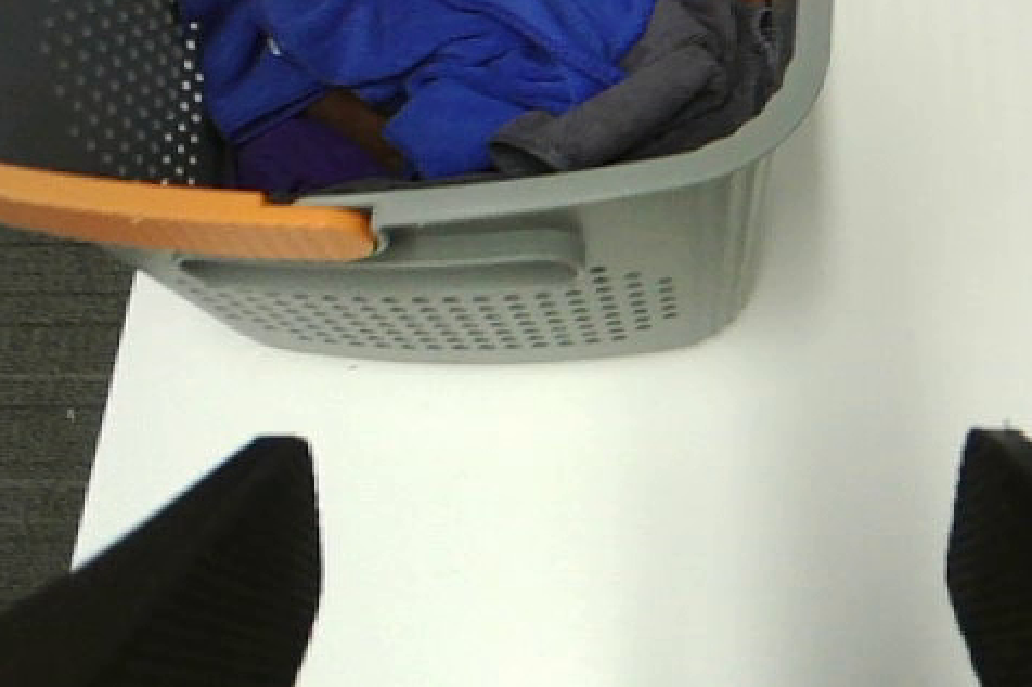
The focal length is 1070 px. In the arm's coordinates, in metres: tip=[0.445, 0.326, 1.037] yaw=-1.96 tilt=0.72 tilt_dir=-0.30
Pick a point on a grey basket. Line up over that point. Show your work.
Grey basket: pixel (508, 265)
Where the gripper would land: (672, 590)
Offset right in the image ≈ -0.047 m
Offset up in the image ≈ 0.089 m
Image right, in the arm's axes = (cos(yaw), sin(yaw)) = (cos(-1.96), sin(-1.96)) = (-0.379, -0.925)
Image up, in the arm's axes = (-sin(yaw), cos(yaw)) = (0.925, -0.379)
Move = offset right × image right + offset up × image up = -0.047 × (-0.379, -0.925) + 0.089 × (0.925, -0.379) = (0.100, 0.010) m
New position = tip + move = (0.445, 0.326) + (0.100, 0.010) = (0.545, 0.336) m
Length of the move = √(0.100² + 0.010²) = 0.100 m
Lined up before moving (within 0.02 m)? 0.100 ≥ 0.02, so no
